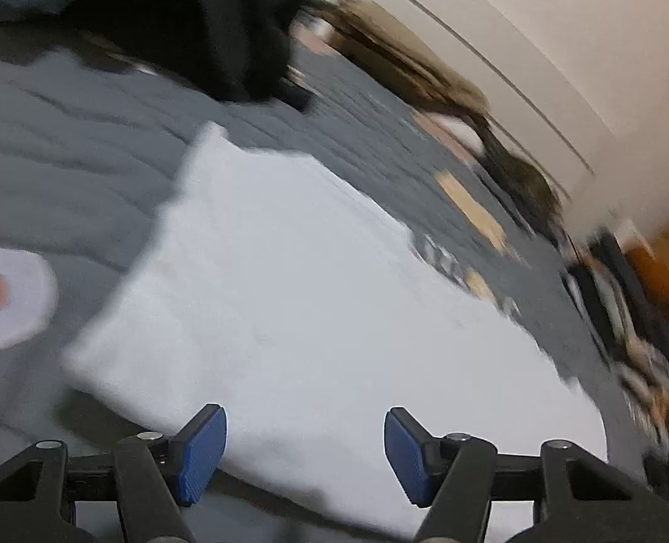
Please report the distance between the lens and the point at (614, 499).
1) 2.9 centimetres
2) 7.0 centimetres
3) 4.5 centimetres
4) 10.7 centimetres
2
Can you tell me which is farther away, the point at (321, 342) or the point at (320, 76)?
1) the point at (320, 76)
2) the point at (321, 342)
1
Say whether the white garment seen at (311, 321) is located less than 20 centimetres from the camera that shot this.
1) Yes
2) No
2
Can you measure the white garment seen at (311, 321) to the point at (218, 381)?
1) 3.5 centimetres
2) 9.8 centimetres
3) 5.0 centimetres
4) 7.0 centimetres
2
